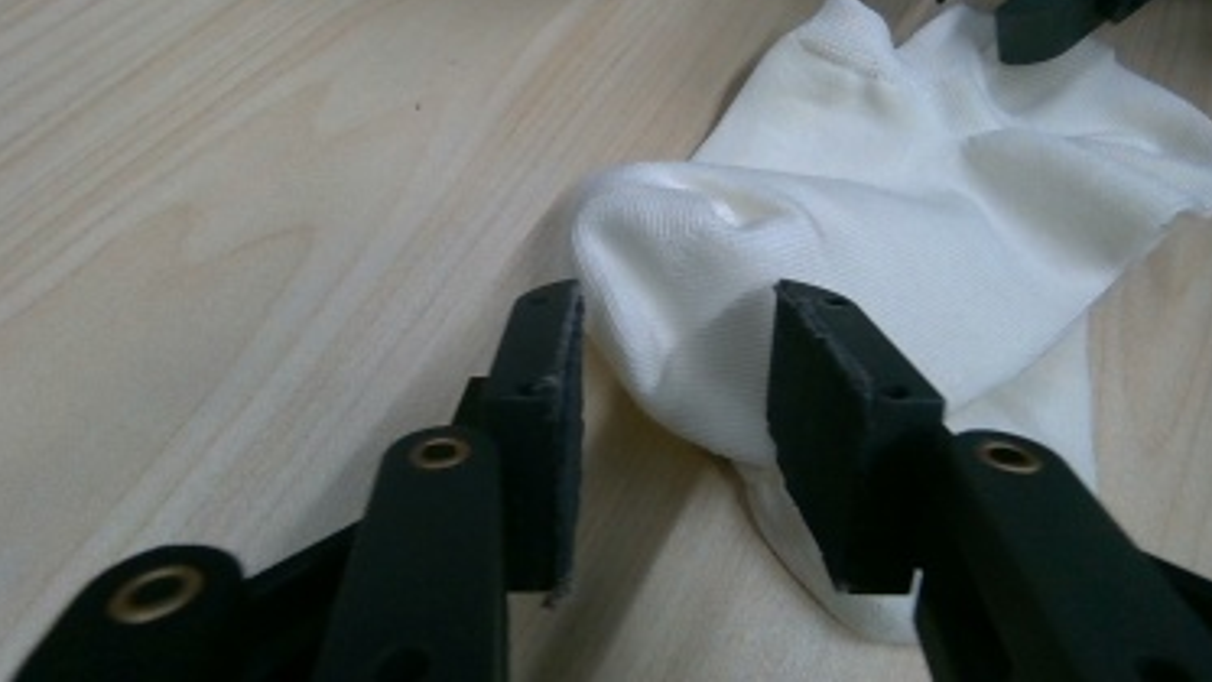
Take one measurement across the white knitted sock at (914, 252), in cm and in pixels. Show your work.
True span ≈ 10.3 cm
Endpoints: (755, 76), (1089, 444)
Span in the image = √((1089 − 755)² + (444 − 76)²) = 497 px
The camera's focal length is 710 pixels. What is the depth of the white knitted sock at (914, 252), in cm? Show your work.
Distance from the camera = focal length × true span / span in the image = 710 × 10.3 / 497 = 14.7 cm
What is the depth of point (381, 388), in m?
0.124
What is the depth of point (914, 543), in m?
0.074
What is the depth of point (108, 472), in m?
0.111
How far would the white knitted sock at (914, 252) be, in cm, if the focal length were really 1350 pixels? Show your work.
Distance from the camera = focal length × true span / span in the image = 1350 × 10.3 / 497 = 28.0 cm
